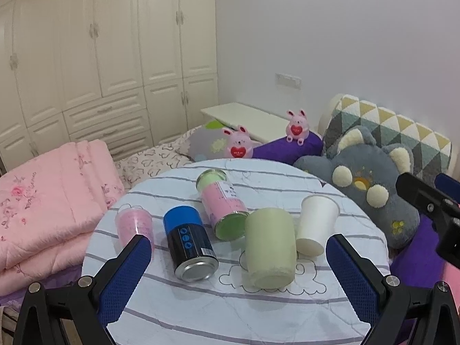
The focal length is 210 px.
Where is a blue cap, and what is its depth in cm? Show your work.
Position in the image: (182, 215)
Opposite edges: (163, 222), (199, 213)
Apparent size = sqrt((199 - 163)^2 + (222 - 213)^2) = 37 px
True size ≈ 6.1 cm
Depth = focal length * true size / apparent size = 210 * 6.1 / 37 = 34.6 cm
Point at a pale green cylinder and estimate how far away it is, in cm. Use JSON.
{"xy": [271, 253], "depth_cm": 25.8}
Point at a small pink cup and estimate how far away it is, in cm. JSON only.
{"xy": [132, 221], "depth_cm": 30.9}
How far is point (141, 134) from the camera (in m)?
1.87
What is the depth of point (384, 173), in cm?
69.9
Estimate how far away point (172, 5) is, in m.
1.41
